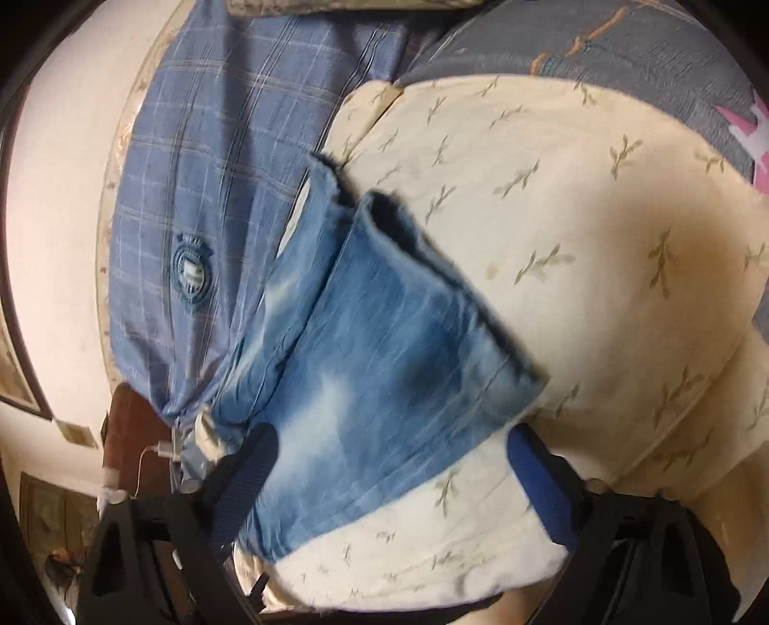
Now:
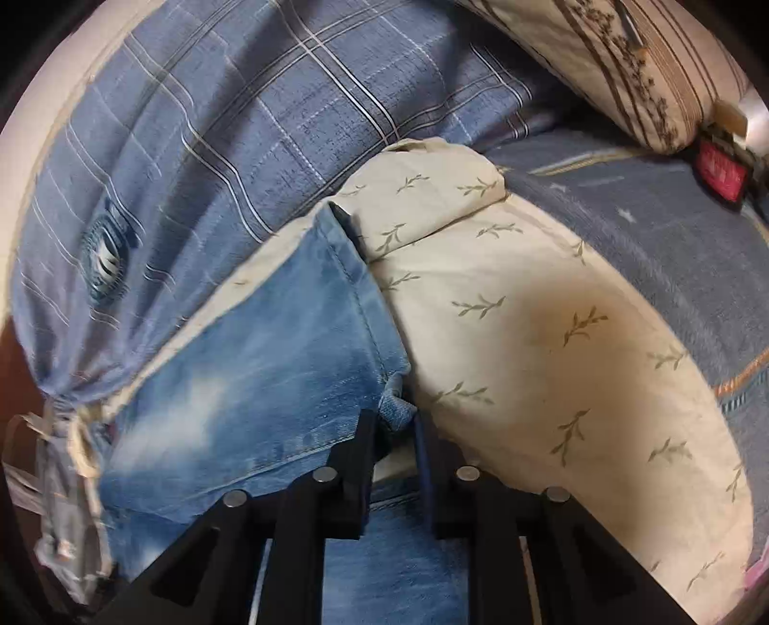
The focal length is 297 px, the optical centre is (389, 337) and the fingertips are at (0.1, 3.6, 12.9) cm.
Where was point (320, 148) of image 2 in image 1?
[302, 131]
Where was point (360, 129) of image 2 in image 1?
[318, 108]
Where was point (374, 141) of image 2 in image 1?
[330, 109]
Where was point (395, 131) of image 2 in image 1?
[340, 97]
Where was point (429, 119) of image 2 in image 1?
[357, 81]
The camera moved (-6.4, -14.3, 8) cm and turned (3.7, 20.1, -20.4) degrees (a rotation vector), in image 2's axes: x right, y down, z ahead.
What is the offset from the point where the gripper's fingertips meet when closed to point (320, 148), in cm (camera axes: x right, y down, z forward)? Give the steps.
Match in image 1: (302, 131)
Lens distortion: too large to triangulate
Depth ≈ 22.8 cm
Right of the camera ≈ -6.3 cm
Down from the camera ≈ -17.4 cm
Offset = (right, down, depth) - fingertips = (-6.3, -17.4, 22.8) - (0.1, 3.6, 12.9) = (-6.4, -21.0, 9.9) cm
Between the fingers? no
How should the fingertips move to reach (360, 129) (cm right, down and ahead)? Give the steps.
Match in image 1: (318, 108)
Lens distortion: too large to triangulate
Depth ≈ 22.1 cm
Right of the camera ≈ -2.6 cm
Down from the camera ≈ -19.0 cm
Offset = (right, down, depth) - fingertips = (-2.6, -19.0, 22.1) - (0.1, 3.6, 12.9) = (-2.7, -22.6, 9.2) cm
Between the fingers? no
